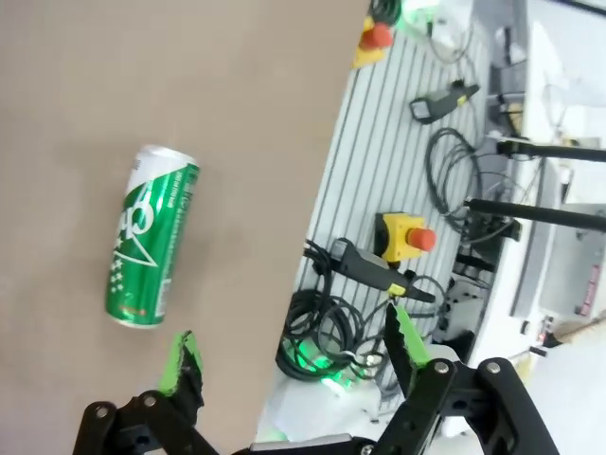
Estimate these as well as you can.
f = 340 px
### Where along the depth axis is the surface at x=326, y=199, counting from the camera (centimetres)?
Approx. 54.3 cm

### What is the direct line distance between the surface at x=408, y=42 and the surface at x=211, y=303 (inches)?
Approx. 22.8 in

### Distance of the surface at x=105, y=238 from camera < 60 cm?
Yep

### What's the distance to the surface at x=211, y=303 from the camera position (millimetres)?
Approx. 317 mm

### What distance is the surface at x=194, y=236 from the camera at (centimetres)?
Approx. 29.8 cm

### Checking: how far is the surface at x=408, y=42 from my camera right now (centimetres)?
Approx. 56.6 cm

